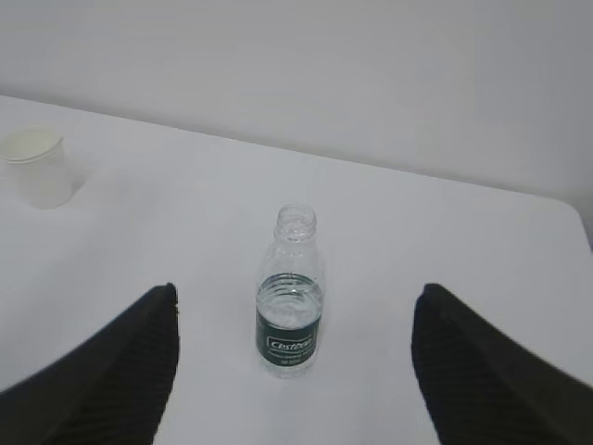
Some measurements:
Prompt: Out of the point at (267, 158) and the point at (223, 330), which is closer in?
Response: the point at (223, 330)

Prompt: Out of the point at (6, 153) and the point at (180, 315), which is closer in?
Response: the point at (180, 315)

Prompt: Out of the point at (446, 50) and the point at (572, 338), which is closer in?
Response: the point at (572, 338)

Prompt: Depth reading at the point at (130, 289) in inches?
Response: 19.2 in

Prompt: If you measured straight from the point at (130, 289) to the point at (223, 330) with a ruler, what would you get in inches?
Response: 4.5 in

Prompt: Any idea how far the point at (180, 315) is from the point at (572, 338) in inches?
Response: 15.9 in

Prompt: Calculate the distance from the point at (6, 153) to the point at (446, 50). Report lengths in inches.
Response: 21.5 in

